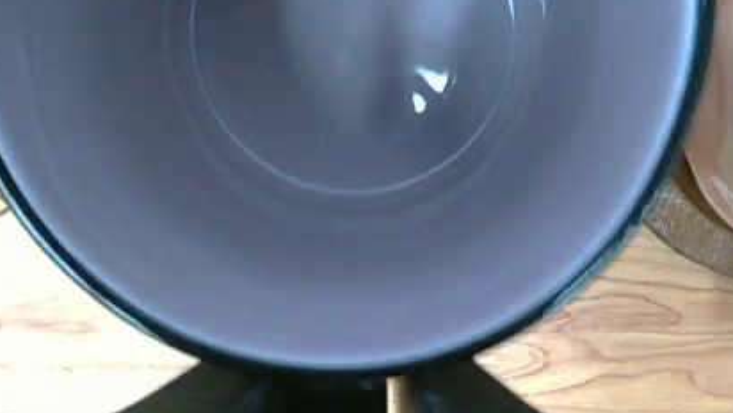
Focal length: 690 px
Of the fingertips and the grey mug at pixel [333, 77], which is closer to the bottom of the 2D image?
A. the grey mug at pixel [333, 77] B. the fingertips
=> B.
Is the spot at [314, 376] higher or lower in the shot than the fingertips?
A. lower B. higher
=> A.
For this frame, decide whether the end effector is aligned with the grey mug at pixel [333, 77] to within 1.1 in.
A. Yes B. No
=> B.
